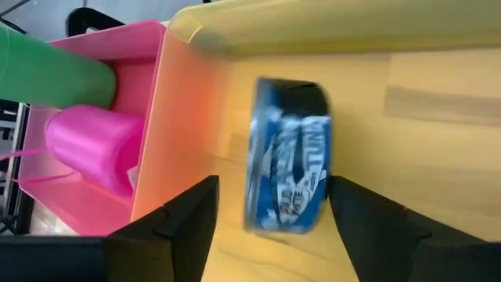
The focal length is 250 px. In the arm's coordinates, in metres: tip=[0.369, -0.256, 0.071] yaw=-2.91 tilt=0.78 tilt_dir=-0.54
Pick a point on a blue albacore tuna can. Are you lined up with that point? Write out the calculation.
Blue albacore tuna can: pixel (291, 136)
Going straight down, the gripper lands at: (278, 185)
Offset right in the picture ~ 0.006 m
Offset up in the picture ~ 0.021 m
Picture right, in the arm's axes = (cos(yaw), sin(yaw)) = (cos(-2.91), sin(-2.91)) = (-0.973, -0.230)
Picture up, in the arm's axes = (-sin(yaw), cos(yaw)) = (0.230, -0.973)
Move = offset right * picture right + offset up * picture up = 0.006 * (-0.973, -0.230) + 0.021 * (0.230, -0.973) = (-0.001, -0.022) m
New position = tip + move = (0.369, -0.256) + (-0.001, -0.022) = (0.368, -0.278) m
Length of the move = sqrt((-0.001)**2 + (-0.022)**2) = 0.022 m
Lined up (within 0.02 m)? 0.022 >= 0.02, so no
